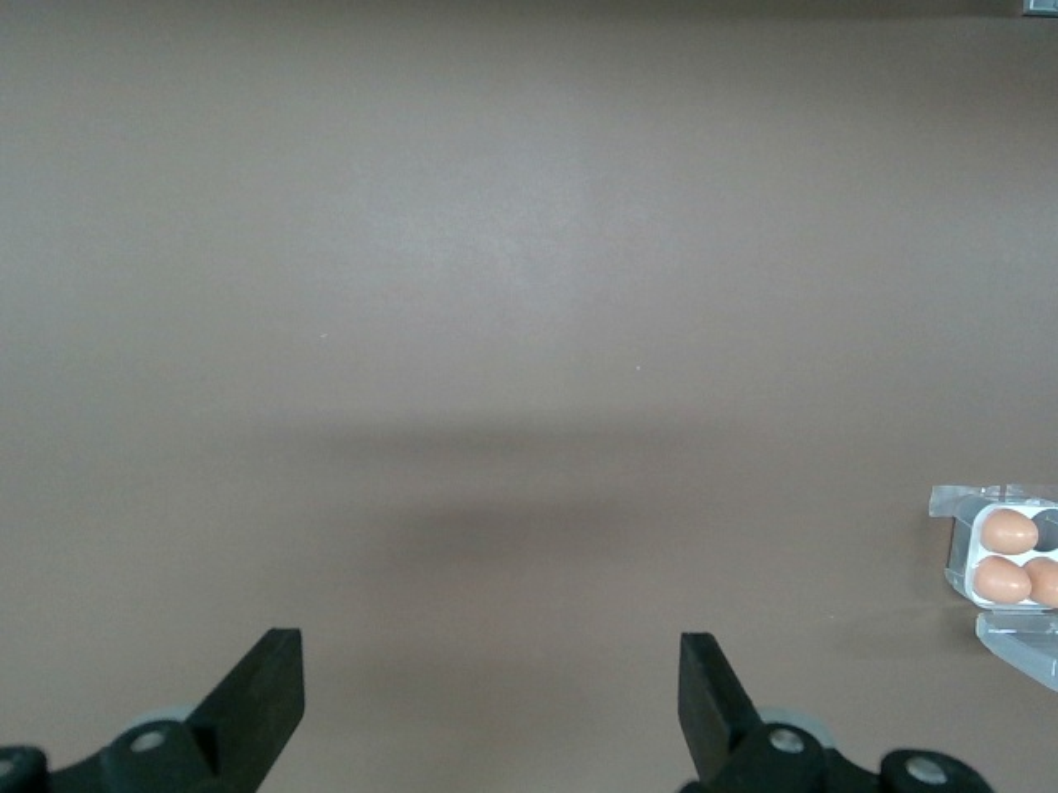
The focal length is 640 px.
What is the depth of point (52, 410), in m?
0.546
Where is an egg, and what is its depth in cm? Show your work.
Location: (1000, 582)
Edges: (998, 602), (1006, 559)
Size in pixels = sqrt((1006 - 998)^2 + (602 - 559)^2) = 44 px
Actual size: about 4.0 cm
Distance from the camera = focal length * actual size / size in pixels = 640 * 4.0 / 44 = 58.2 cm
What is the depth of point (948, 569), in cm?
61.0
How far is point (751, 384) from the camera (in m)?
0.577
